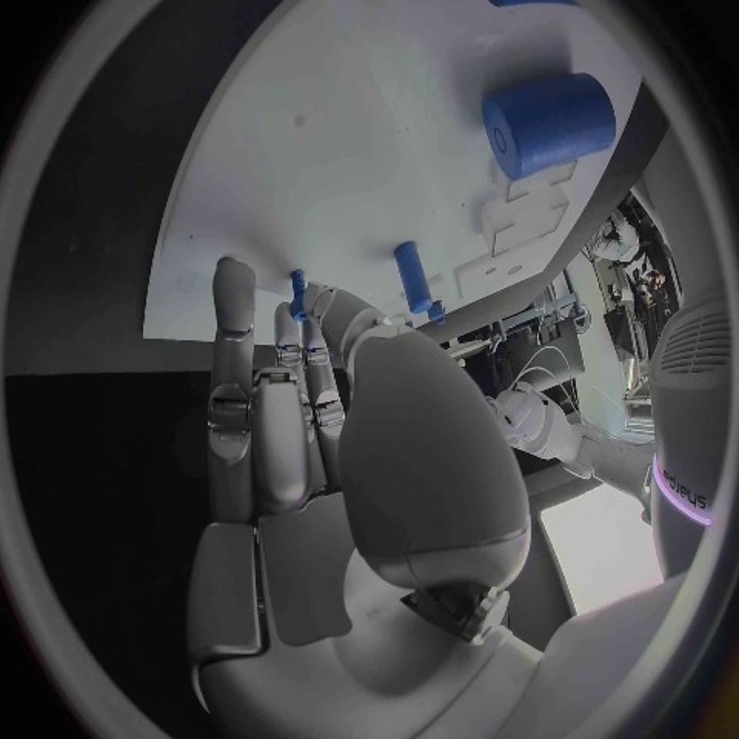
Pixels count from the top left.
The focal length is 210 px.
Query: How much distance separates the camera from the small blue peg at (297, 285)? Give it in centimetres. Just the number. If something is missing from the image, reply 'absent'.
Result: 11.5
Query: Which is farther from the spot the photo was taken from, pixel (367, 279) or pixel (297, 205)?
Result: pixel (367, 279)
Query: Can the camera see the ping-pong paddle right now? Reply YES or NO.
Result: NO
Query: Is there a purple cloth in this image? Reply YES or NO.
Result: NO
